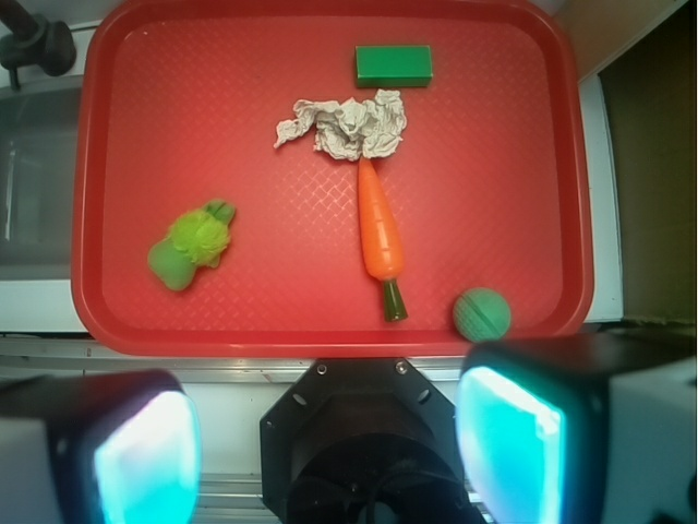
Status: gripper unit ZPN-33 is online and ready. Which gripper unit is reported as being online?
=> Unit ZPN-33.
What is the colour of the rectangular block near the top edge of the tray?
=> The rectangular block is green.
the depth at the carrot at (381, 229) (metres)? Answer in JSON.
=> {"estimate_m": 0.261}
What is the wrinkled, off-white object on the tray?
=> It appears to be a crumpled piece of paper.
Is the green animal at (193, 245) out past 0.6 metres from the camera? Answer in JSON.
=> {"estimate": false}
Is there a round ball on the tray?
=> Yes, there is.
